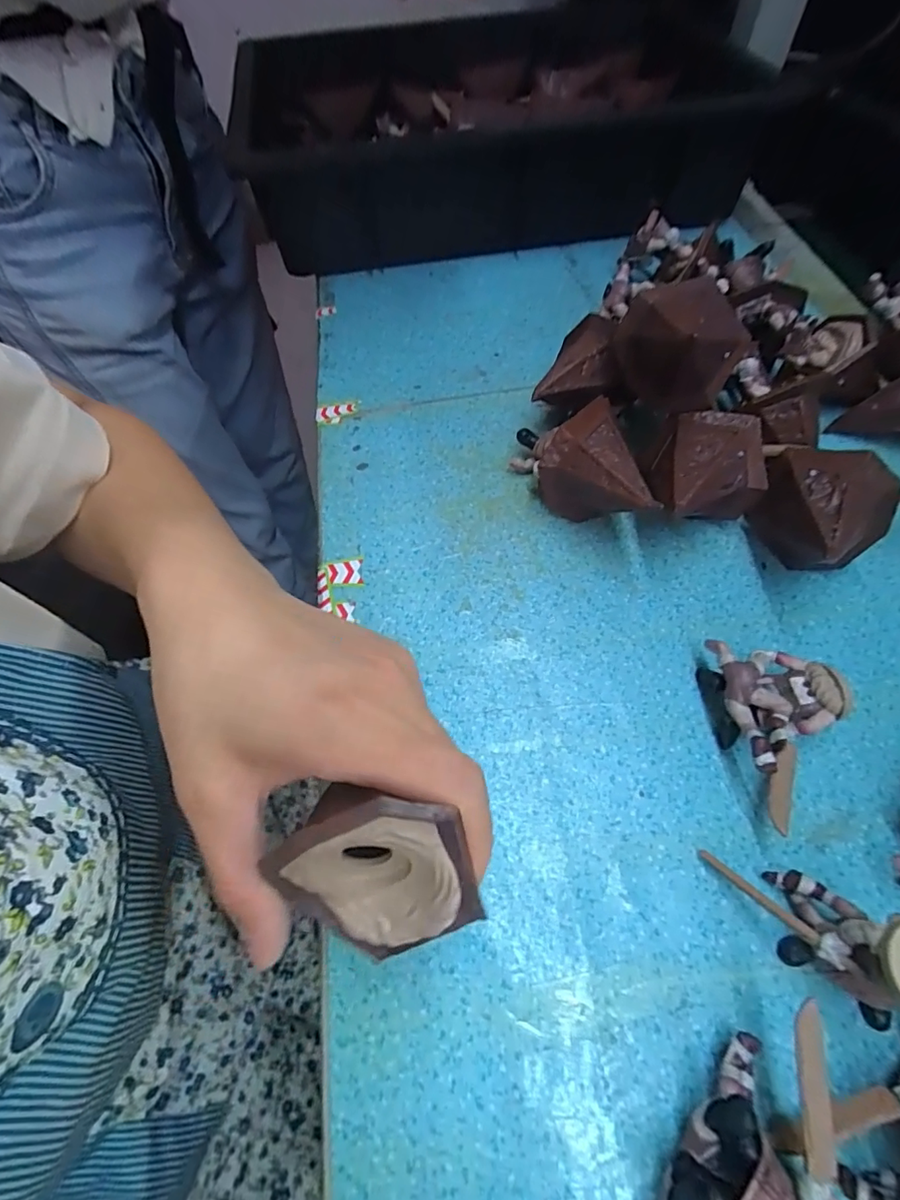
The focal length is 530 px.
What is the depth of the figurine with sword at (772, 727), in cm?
24.2
